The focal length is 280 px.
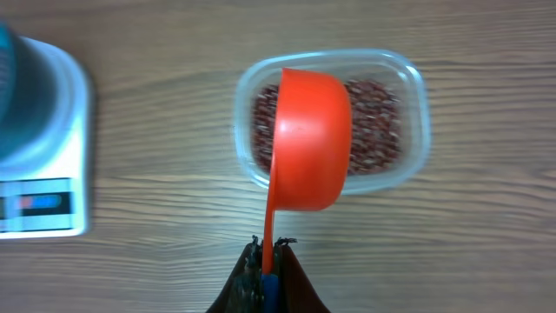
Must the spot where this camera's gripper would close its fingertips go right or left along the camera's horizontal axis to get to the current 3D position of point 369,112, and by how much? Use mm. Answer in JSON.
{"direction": "right", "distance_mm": 90}

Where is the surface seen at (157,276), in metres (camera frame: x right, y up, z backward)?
(-0.126, -0.129, -0.298)

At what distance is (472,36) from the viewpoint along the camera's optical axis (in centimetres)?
30.5

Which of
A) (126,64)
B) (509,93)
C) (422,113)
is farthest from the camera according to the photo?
(126,64)

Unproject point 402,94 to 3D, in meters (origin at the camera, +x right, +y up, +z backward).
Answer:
(0.112, 0.054, -0.250)

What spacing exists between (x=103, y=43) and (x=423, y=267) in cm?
43.8

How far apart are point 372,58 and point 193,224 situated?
0.240 meters

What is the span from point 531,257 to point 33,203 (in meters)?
0.510

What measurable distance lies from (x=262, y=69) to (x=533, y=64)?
0.948 feet

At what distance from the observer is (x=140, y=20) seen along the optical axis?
342mm

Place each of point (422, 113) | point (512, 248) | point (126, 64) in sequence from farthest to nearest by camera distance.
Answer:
1. point (126, 64)
2. point (512, 248)
3. point (422, 113)

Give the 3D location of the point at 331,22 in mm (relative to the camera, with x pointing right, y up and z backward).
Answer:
(63, 152, -321)

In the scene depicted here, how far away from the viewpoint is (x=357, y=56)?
0.785 feet

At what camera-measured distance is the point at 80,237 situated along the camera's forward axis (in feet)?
1.019

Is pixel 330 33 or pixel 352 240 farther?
pixel 330 33

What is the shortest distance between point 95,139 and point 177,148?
0.327 ft

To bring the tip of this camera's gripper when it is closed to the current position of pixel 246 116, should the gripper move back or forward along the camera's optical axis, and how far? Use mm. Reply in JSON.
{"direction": "forward", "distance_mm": 146}

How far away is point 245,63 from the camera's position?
1.059ft

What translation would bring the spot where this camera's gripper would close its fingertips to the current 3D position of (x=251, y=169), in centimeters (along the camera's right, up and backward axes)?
(-2.0, 2.4, -13.6)

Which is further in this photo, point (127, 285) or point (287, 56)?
point (127, 285)

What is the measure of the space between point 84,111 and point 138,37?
0.108 meters

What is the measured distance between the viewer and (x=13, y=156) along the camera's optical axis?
27.3cm

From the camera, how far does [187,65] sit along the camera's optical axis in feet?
1.078

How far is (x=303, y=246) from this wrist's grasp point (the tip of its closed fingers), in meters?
0.206

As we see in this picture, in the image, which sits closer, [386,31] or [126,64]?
[386,31]

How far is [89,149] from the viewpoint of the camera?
1.030 ft

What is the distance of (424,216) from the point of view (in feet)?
0.931
